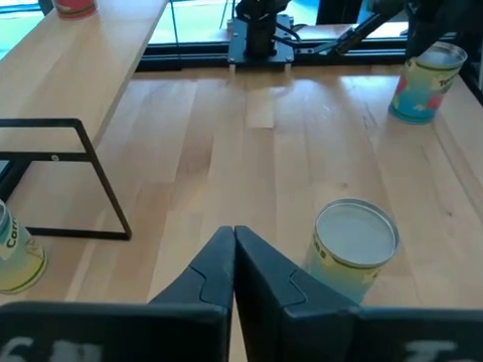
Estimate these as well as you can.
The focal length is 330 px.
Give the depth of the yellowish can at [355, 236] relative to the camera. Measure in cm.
Roughly 27.8 centimetres.
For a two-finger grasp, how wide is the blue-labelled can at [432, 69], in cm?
Roughly 6.7 centimetres.
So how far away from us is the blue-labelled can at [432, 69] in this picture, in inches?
Roughly 17.5 inches.
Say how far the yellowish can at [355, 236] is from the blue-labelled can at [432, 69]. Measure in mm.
Roughly 322 millimetres.
